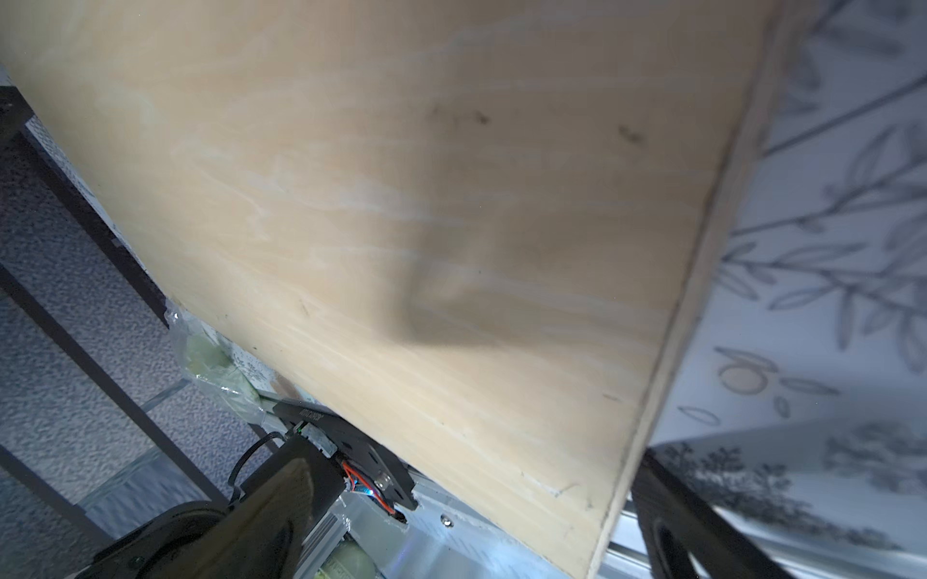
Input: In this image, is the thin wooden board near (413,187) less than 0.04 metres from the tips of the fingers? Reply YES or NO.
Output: NO
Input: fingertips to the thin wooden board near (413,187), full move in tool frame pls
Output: left: 0.014 metres, then up: 0.074 metres, then forward: 0.018 metres
